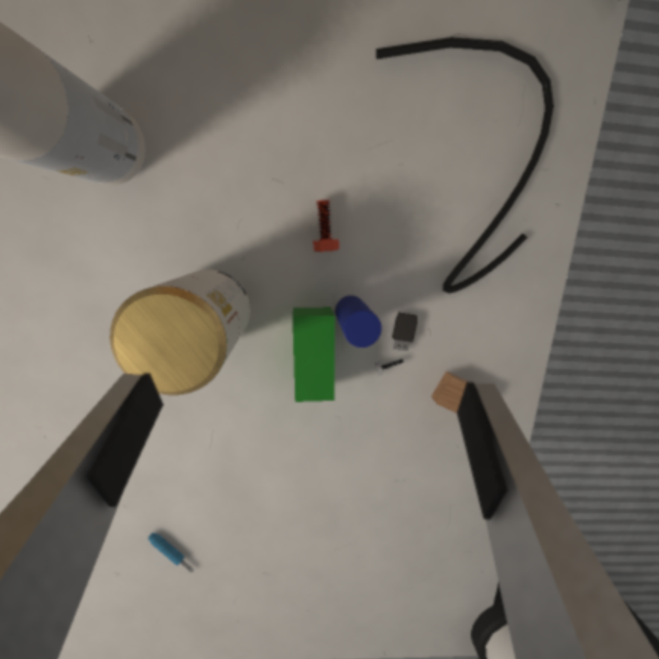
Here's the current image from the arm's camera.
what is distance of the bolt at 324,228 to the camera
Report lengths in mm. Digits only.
325

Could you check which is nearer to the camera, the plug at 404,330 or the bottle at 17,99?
bottle

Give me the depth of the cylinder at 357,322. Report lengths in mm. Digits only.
282

